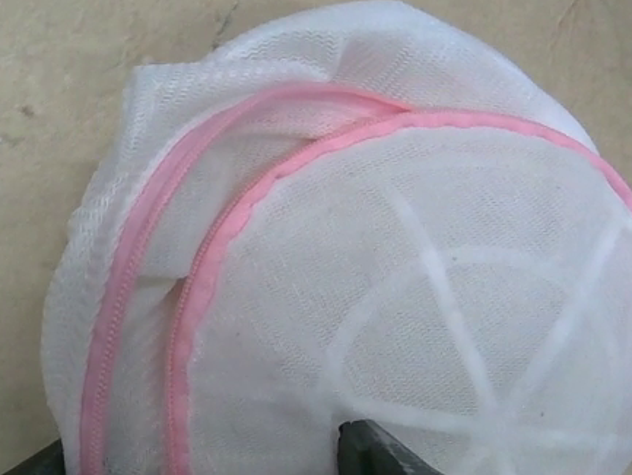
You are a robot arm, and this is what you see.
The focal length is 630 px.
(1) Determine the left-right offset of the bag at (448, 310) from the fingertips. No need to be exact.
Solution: right 0.05m
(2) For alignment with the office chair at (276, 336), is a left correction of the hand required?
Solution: No office chair in view, so I can't say.
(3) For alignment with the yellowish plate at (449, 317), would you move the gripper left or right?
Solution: I can't find the yellowish plate in this picture.
